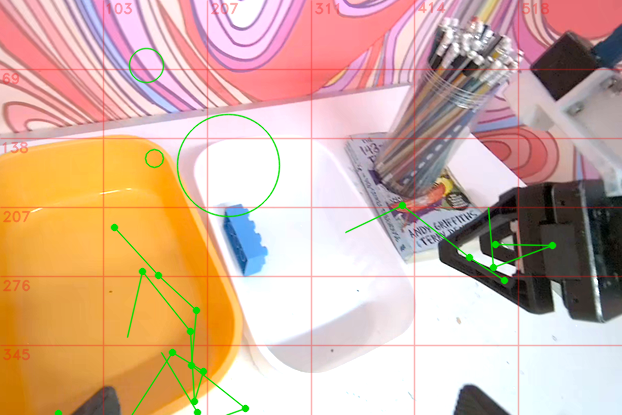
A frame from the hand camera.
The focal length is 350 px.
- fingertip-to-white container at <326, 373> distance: 17.2cm
